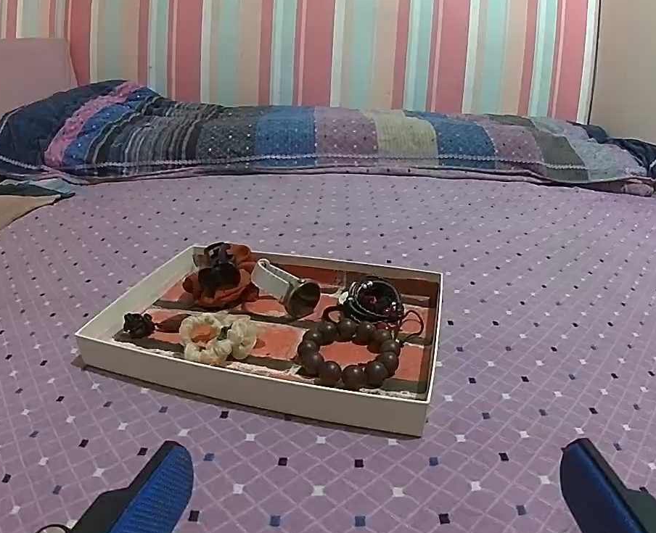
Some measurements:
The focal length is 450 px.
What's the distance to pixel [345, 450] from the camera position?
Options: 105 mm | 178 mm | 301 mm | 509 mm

301 mm

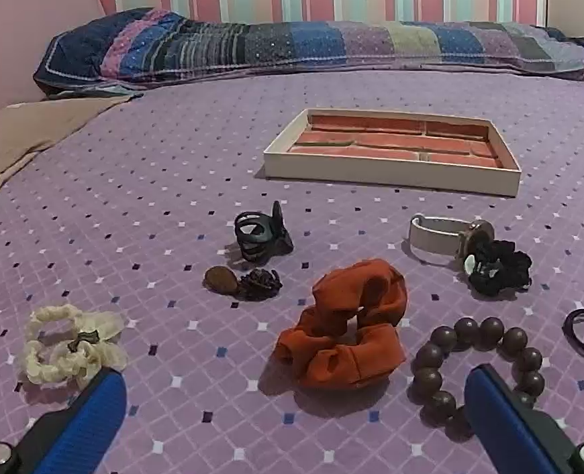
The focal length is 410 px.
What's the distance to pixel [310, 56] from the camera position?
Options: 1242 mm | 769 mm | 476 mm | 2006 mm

1242 mm

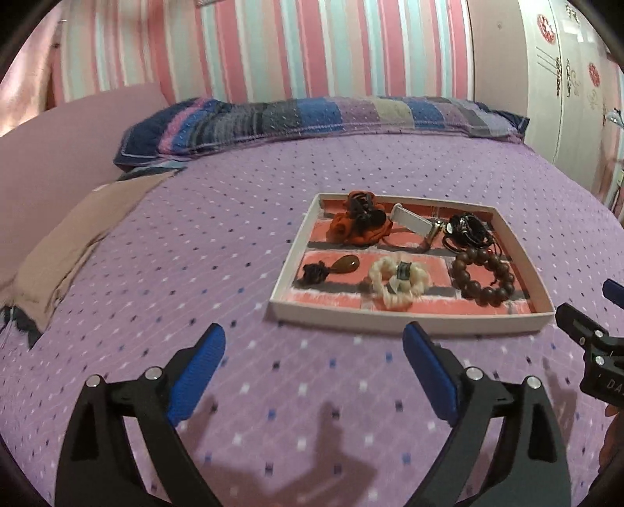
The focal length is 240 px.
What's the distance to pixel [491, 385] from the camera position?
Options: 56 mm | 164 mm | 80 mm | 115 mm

56 mm

